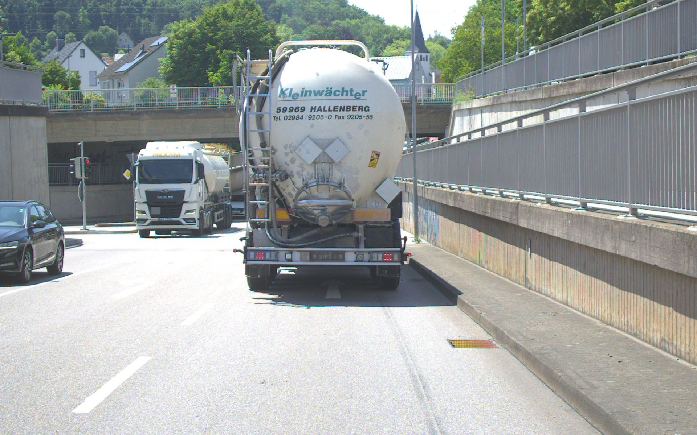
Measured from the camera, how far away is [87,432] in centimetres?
818

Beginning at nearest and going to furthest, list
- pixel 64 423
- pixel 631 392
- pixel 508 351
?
pixel 64 423 → pixel 631 392 → pixel 508 351

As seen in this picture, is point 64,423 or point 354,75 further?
point 354,75

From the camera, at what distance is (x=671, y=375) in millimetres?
9577

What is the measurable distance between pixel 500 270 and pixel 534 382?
12.6 m

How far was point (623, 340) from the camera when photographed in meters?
11.9

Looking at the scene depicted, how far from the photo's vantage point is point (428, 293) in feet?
66.0

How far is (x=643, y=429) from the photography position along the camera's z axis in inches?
295

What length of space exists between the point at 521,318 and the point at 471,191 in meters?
14.1

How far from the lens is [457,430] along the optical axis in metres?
8.34

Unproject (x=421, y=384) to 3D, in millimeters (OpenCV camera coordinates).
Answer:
(629, 1418, 10358)

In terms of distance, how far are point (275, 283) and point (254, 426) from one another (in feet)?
38.6

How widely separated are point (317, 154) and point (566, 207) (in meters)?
3.63

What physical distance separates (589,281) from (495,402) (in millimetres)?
5190

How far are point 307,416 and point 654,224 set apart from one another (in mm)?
4587

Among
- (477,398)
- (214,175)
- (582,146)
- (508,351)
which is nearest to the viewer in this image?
(477,398)

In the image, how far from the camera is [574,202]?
50.8 feet

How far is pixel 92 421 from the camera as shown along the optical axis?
27.7 feet

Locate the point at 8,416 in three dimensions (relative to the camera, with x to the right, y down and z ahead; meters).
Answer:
(-2.34, 1.40, 8.64)

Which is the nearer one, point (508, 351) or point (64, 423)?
point (64, 423)

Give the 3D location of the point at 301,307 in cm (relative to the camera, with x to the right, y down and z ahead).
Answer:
(-63, 132, 1747)

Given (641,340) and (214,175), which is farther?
(214,175)

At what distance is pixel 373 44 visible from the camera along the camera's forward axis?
18549mm
